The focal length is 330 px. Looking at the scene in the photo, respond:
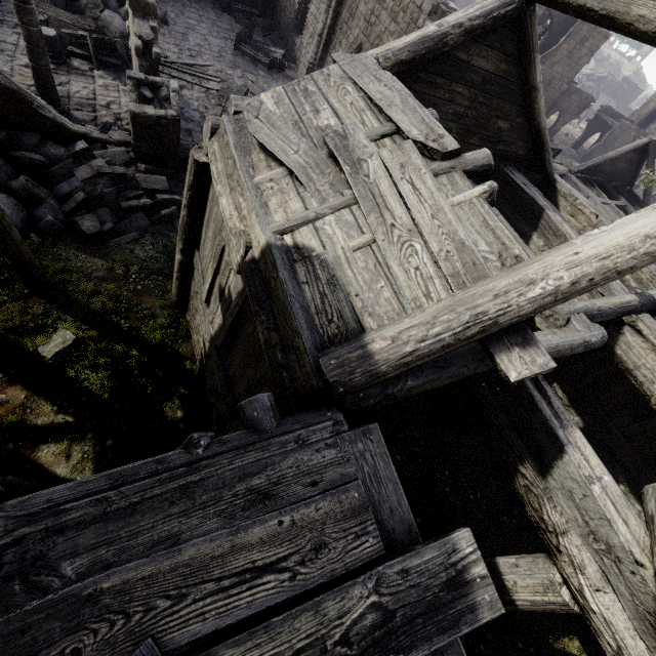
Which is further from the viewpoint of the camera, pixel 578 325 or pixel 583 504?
pixel 578 325

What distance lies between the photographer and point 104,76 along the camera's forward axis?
1371cm

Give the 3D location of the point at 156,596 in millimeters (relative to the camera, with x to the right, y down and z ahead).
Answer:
(-988, 1542, 1887)

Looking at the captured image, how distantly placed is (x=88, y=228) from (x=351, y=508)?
1038 cm

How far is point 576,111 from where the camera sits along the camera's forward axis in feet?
130

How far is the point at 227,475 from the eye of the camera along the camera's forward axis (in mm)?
2297

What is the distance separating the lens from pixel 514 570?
13.1 feet

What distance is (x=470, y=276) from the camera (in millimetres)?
3191

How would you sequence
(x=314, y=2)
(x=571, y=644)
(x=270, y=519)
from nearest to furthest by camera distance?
(x=270, y=519), (x=571, y=644), (x=314, y=2)

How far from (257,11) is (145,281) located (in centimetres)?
2522

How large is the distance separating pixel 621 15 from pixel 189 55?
782 inches

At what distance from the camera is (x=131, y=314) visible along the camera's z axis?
8391 millimetres

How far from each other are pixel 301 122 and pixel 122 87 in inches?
566

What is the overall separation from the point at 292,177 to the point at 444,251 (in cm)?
213

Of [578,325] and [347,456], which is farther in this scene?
[578,325]

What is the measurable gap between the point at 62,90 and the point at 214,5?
15625mm

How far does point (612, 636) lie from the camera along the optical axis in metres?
3.14

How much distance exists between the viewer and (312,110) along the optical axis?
4.63m

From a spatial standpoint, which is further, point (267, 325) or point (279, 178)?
point (279, 178)

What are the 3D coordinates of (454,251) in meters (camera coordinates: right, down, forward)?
(1.27, -0.77, 3.29)

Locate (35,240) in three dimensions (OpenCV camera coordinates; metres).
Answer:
(-7.51, -2.25, 8.42)

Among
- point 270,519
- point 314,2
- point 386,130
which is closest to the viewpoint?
point 270,519

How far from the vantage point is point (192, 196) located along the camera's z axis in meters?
5.96
